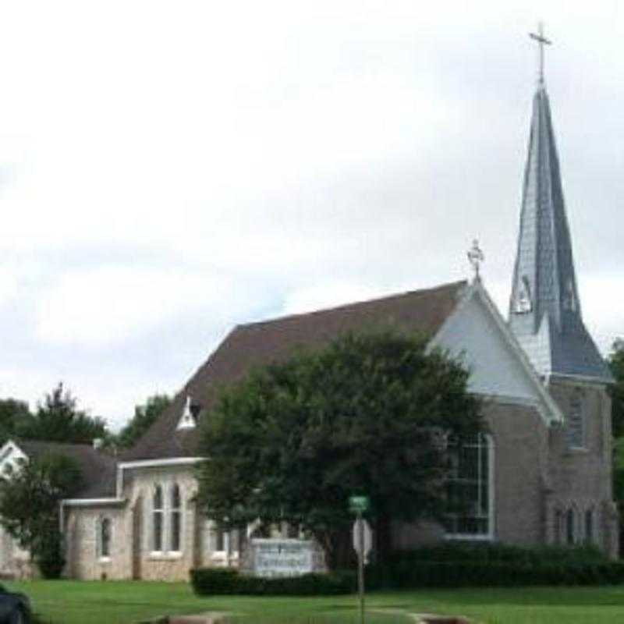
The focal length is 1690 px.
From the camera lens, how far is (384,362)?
166 feet

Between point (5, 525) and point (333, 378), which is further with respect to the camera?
point (5, 525)

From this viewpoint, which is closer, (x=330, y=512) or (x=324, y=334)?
(x=330, y=512)

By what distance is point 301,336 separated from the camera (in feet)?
205

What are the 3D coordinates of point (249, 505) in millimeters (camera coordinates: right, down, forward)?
(-1834, 5637, 49469)

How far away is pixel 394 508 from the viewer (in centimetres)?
4891

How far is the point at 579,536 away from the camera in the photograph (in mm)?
63188

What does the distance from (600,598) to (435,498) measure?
6.05m

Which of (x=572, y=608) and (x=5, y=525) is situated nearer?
(x=572, y=608)

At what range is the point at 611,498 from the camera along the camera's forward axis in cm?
6762

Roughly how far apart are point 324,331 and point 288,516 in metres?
13.5

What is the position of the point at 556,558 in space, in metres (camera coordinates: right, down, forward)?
(7.84, 7.89, 54.28)

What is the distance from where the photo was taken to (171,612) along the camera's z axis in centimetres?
3831

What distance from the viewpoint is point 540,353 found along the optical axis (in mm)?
65500

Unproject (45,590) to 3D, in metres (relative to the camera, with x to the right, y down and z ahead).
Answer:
(-8.21, 8.57, 52.19)

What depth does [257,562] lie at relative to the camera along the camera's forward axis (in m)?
49.3

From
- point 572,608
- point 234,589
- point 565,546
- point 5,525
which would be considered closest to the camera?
point 572,608

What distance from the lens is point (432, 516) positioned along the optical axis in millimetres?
49844

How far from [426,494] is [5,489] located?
2392 cm

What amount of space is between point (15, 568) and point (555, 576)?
83.6ft

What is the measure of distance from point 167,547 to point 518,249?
1866 centimetres

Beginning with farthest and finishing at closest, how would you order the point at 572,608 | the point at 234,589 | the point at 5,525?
the point at 5,525, the point at 234,589, the point at 572,608

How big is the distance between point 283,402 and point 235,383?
22.1 feet
